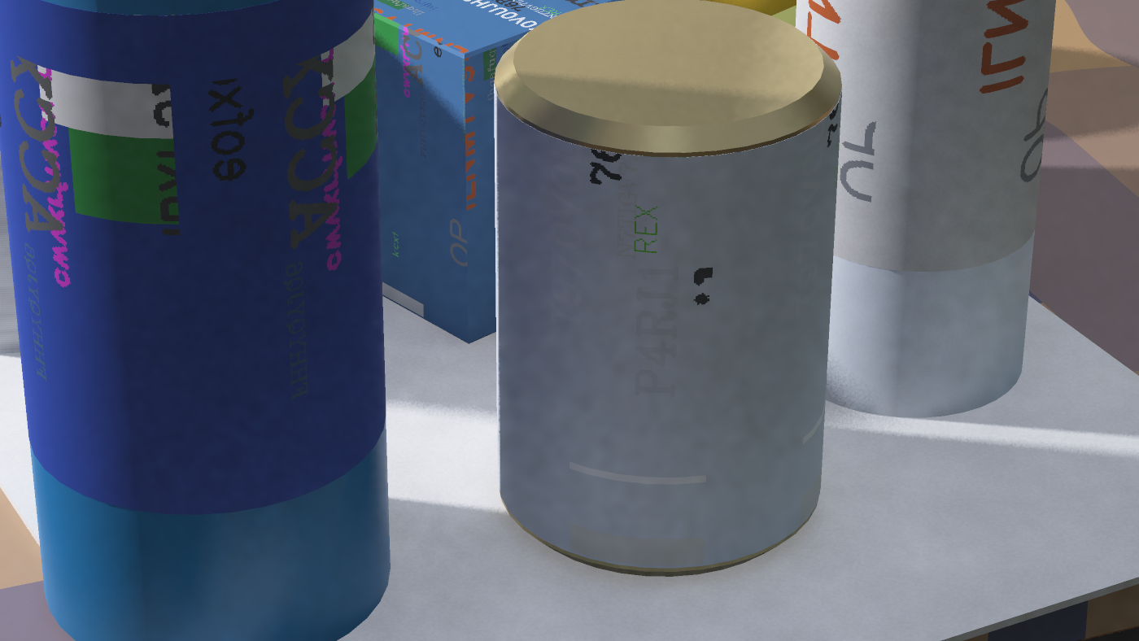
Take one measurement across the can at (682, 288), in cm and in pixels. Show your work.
Real size: about 7.3 cm
Edge pixels: (495, 288), (831, 288)
Size in pixels = 831 - 495 = 336 px
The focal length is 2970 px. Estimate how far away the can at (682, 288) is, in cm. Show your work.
Distance = focal length * real size / size in pixels = 2970 * 7.3 / 336 = 64.5 cm
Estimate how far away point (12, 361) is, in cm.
73.8
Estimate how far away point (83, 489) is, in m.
0.609
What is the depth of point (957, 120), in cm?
67.7
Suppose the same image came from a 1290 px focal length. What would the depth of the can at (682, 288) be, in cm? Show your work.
Distance = focal length * real size / size in pixels = 1290 * 7.3 / 336 = 28.0 cm
